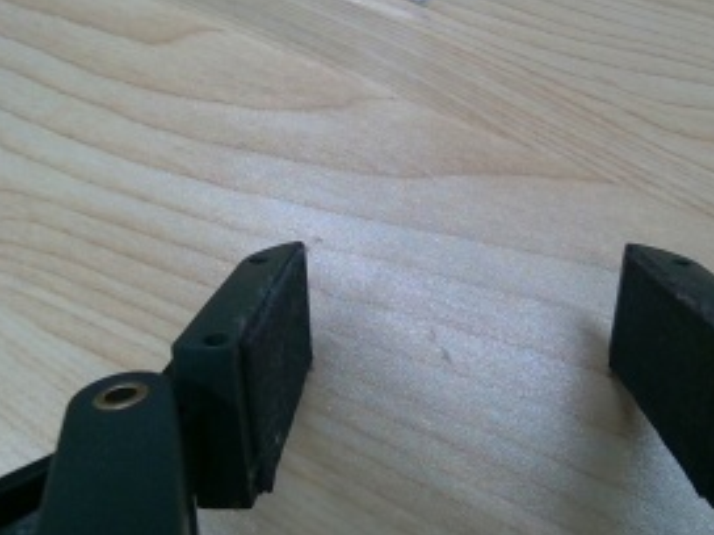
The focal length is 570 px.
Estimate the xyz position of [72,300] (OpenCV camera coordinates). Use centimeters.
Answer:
(-5.7, 0.7, 12.1)

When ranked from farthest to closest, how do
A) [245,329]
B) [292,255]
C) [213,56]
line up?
1. [213,56]
2. [292,255]
3. [245,329]

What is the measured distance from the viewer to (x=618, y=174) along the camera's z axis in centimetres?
12.5

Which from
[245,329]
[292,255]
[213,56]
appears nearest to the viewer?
[245,329]

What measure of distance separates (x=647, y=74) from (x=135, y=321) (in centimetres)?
13.4

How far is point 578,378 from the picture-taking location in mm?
103

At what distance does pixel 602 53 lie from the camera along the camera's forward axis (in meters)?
0.144

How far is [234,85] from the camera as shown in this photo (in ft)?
0.482

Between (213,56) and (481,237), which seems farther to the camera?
(213,56)

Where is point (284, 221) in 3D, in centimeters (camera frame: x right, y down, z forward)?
(-1.5, -1.0, 12.6)

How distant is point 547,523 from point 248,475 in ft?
0.174

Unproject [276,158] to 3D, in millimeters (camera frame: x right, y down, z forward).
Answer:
(-18, -25, 134)

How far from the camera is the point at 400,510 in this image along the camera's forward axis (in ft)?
0.314

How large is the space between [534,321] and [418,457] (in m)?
0.035

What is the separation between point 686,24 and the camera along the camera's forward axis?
147 millimetres

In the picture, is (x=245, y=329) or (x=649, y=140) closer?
(x=245, y=329)

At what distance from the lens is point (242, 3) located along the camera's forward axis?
16.2 cm

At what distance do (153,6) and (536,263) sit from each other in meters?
0.127

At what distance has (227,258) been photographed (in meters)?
0.123

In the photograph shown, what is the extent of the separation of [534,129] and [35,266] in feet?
0.374

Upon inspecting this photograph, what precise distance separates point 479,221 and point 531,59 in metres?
0.053

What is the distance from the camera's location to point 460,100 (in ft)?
0.456
